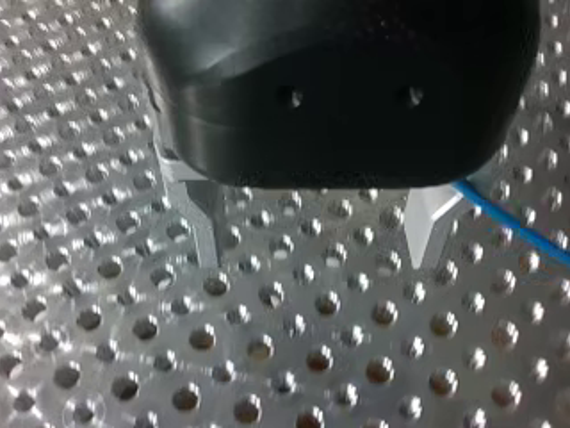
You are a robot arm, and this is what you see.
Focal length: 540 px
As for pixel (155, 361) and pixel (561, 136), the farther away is pixel (561, 136).
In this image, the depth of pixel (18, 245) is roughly 20.4 centimeters.
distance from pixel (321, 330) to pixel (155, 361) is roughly 5.7 centimeters
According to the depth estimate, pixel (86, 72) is 25.5 centimeters from the camera.
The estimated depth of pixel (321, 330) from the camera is 18.6 centimeters.
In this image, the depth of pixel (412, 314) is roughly 18.9 centimeters.
